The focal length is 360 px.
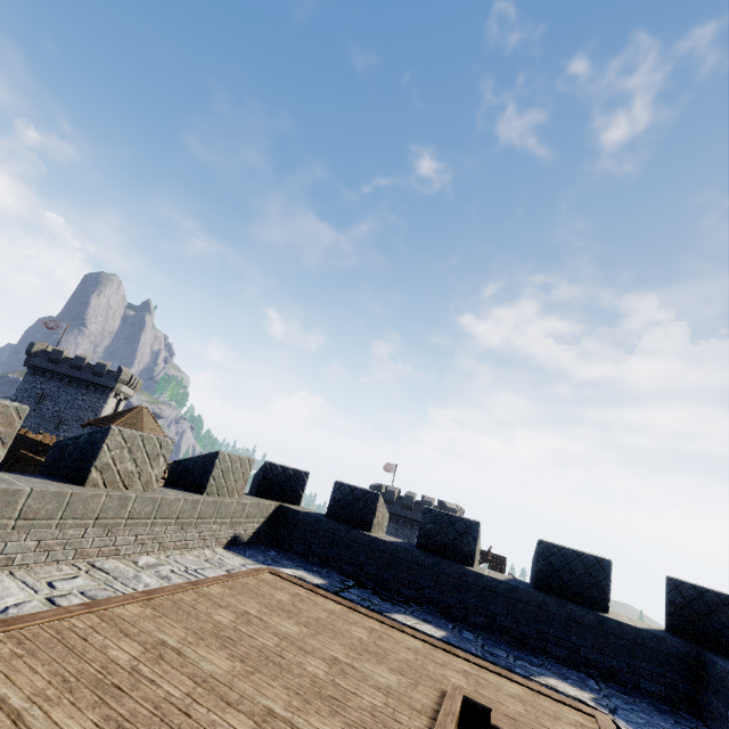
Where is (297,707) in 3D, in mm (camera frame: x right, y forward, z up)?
(-661, 3613, -3404)

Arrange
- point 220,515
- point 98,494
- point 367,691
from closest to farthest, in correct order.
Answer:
point 367,691
point 98,494
point 220,515

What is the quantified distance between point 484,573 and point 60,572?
7.50m

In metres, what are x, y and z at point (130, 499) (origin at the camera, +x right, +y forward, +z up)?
(-3.90, 6.07, -2.25)

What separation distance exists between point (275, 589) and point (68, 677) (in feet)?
12.3

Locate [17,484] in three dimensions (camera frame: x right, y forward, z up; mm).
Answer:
(-4565, 4797, -1581)

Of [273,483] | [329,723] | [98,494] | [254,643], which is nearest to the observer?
[329,723]

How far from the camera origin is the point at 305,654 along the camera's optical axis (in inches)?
183

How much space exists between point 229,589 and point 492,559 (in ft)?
113

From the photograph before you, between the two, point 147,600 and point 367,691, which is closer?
point 367,691

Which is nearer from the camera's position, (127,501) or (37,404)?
(127,501)

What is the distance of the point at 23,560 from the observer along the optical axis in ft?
15.9

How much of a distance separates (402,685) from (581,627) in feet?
14.6

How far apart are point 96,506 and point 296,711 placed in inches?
165

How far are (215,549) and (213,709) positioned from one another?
509 centimetres

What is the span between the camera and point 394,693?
14.2 ft

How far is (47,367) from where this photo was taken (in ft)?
154

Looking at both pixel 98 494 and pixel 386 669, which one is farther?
pixel 98 494

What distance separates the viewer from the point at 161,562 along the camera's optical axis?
638 cm

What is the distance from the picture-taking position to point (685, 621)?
6.79 meters

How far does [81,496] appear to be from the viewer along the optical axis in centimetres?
538

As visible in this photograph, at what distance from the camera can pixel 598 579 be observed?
288 inches

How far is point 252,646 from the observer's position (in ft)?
14.8
